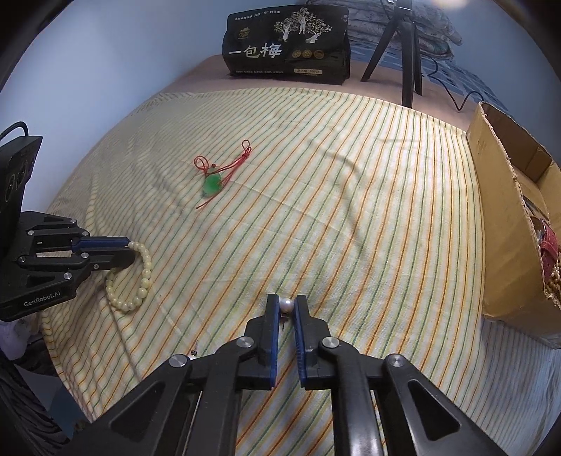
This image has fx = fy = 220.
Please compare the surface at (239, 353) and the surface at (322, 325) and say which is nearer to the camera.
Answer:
the surface at (239, 353)
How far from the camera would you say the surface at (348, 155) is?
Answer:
176 millimeters
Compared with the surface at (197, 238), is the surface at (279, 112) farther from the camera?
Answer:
yes
